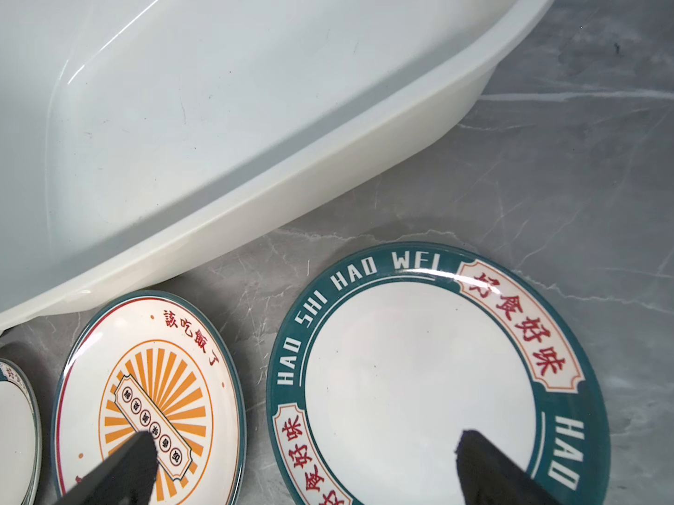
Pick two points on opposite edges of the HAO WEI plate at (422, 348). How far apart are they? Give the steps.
True size ≈ 18.2 cm
Edge pixels: (270, 438), (586, 359)
Size in the image = √((586 − 270)² + (438 − 359)²) = 326 px
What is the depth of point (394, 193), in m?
0.219
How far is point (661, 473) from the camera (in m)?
0.150
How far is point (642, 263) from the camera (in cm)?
16.4
